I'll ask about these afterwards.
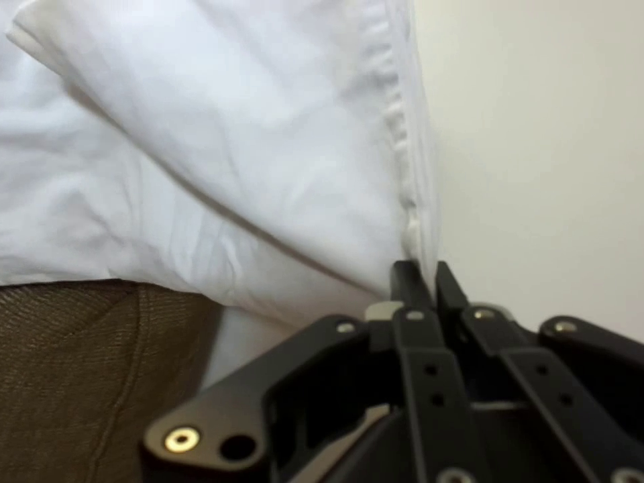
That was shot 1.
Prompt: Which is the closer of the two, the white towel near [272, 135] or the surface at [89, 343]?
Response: white towel near [272, 135]

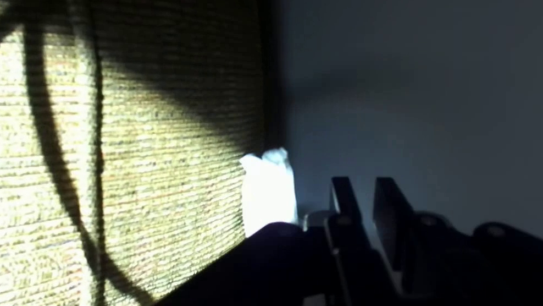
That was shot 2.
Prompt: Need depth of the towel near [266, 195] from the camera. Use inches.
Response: 8.2

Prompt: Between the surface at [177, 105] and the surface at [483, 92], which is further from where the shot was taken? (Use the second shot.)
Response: surface at [483, 92]

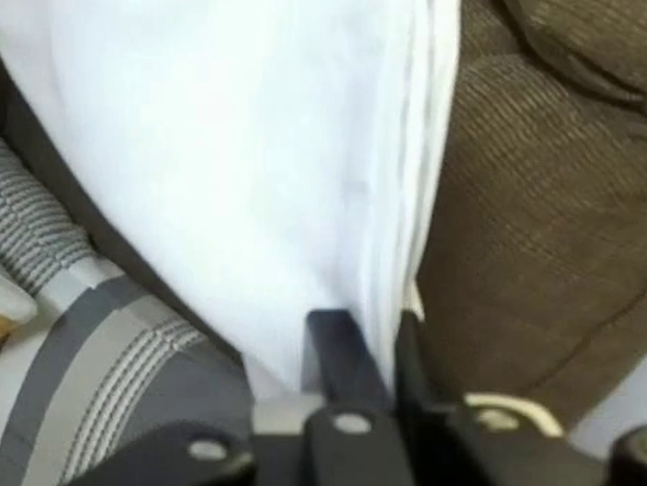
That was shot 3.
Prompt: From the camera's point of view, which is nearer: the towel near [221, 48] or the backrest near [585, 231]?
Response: towel

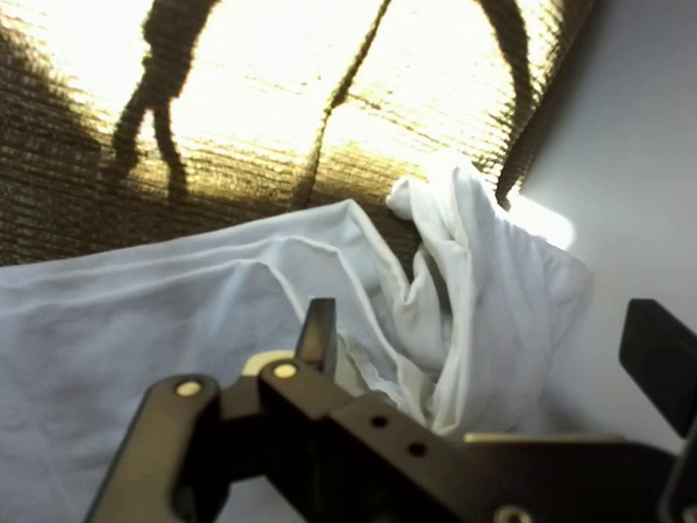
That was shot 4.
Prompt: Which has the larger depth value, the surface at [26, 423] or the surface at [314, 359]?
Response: surface at [26, 423]

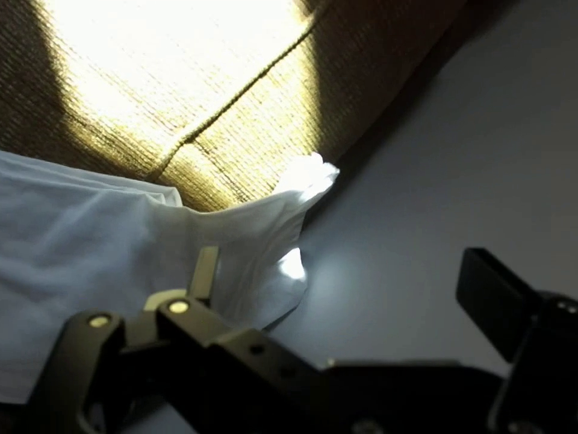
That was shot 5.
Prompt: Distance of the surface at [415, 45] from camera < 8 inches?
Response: no

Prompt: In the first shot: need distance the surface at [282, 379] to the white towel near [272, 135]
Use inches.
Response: 4.6

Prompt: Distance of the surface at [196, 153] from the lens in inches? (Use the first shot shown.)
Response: 7.7

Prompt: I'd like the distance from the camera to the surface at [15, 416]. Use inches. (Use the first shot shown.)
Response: 13.6

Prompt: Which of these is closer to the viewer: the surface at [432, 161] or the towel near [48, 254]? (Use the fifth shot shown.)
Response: towel near [48, 254]

